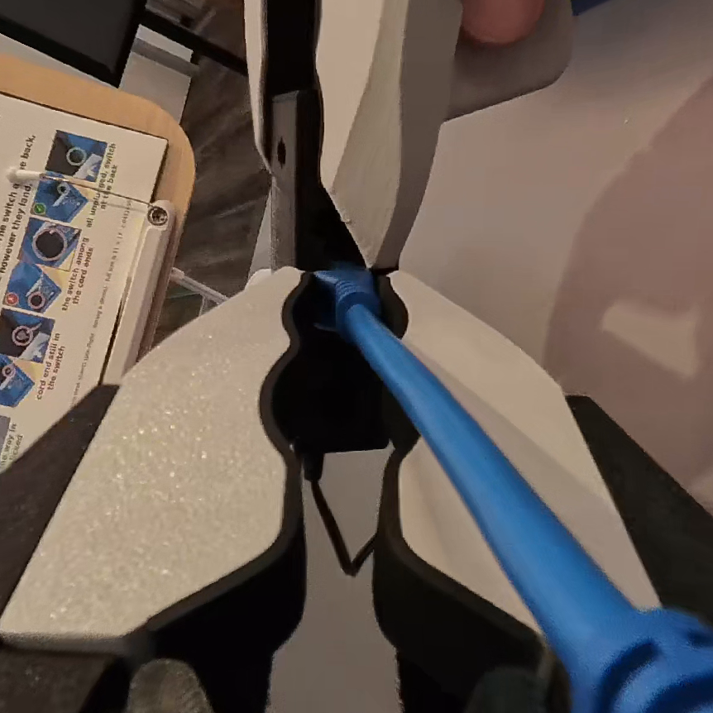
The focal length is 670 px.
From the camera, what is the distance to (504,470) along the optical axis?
0.072 meters

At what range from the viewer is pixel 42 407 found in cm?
39.2

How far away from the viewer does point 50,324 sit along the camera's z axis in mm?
395

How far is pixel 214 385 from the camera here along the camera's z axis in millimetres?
96

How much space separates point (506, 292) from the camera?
339 millimetres

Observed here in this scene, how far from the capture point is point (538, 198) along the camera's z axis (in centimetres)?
33.6

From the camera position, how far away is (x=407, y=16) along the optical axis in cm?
10.9

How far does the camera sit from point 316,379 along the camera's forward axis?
5.55 inches
